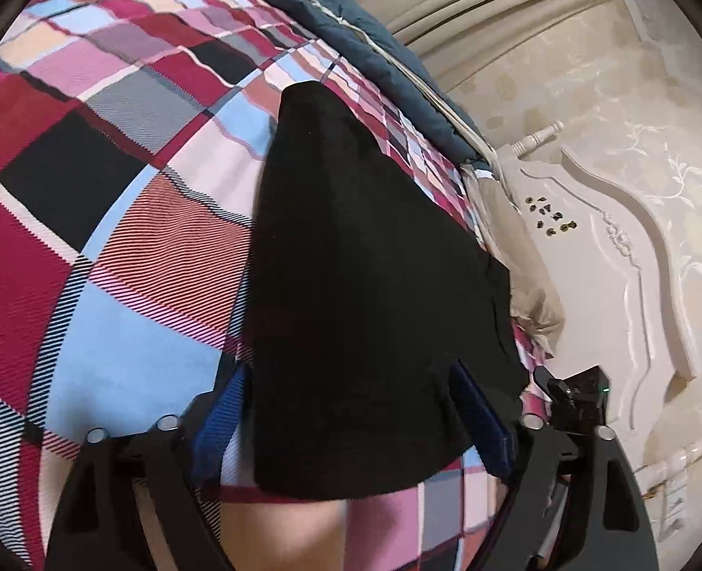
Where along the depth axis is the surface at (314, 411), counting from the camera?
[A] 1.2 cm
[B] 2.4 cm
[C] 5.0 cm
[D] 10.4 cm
D
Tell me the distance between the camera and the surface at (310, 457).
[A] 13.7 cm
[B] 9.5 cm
B
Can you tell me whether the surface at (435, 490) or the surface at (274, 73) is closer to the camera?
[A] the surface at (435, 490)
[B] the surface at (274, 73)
A
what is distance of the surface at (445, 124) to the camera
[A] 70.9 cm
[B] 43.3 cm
A
